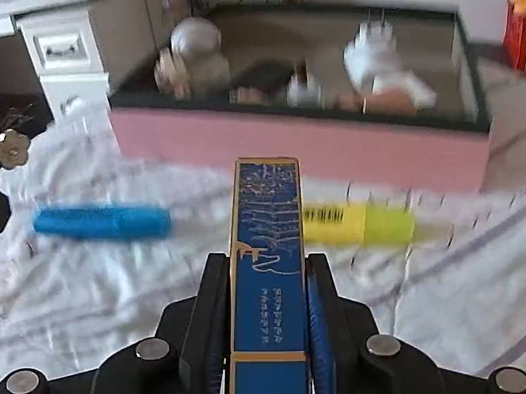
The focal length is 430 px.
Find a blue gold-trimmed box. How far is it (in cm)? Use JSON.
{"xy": [269, 282], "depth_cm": 10.3}
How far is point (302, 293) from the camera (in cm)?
10.0
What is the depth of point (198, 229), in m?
0.273
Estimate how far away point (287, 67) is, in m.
0.420
